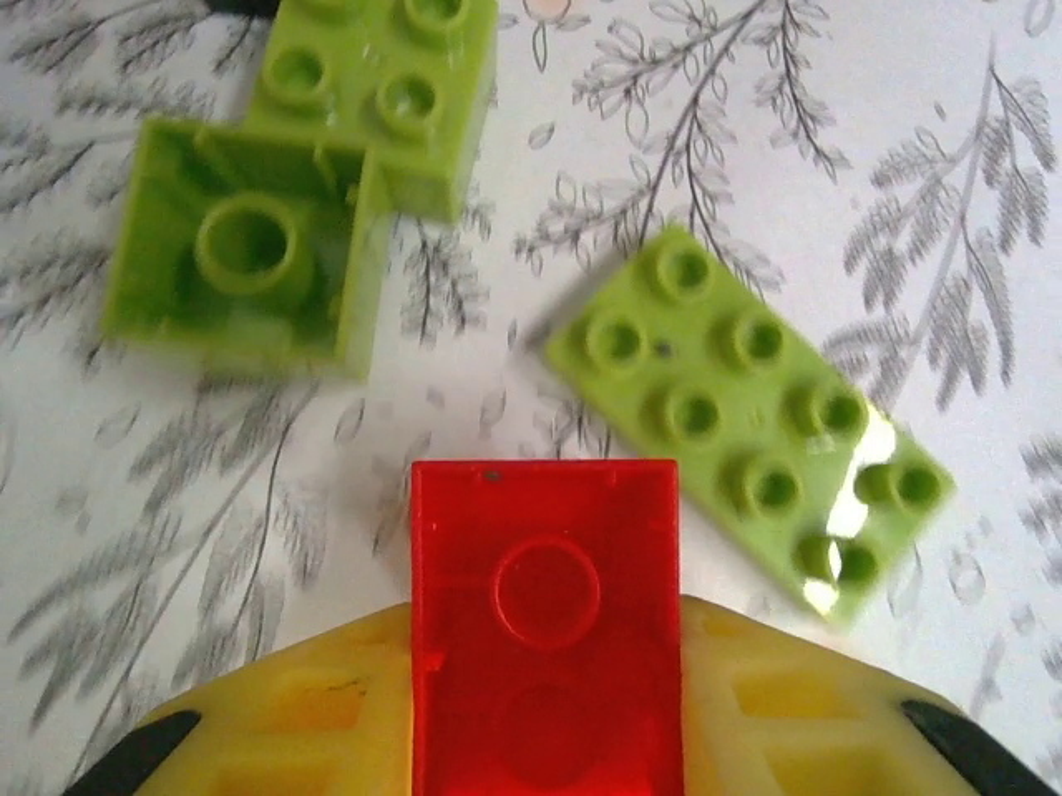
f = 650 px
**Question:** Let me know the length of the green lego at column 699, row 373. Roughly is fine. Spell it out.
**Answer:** Six centimetres.

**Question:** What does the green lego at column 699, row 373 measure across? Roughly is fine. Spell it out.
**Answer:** Three centimetres.

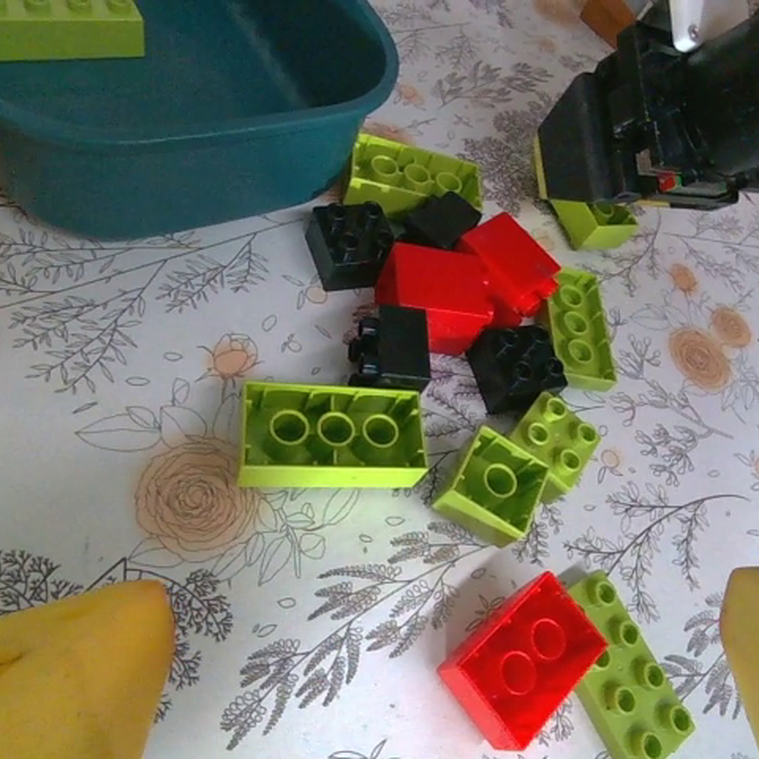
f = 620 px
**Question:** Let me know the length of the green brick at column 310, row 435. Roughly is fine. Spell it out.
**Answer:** Six centimetres.

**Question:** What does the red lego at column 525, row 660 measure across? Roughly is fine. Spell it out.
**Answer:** Three centimetres.

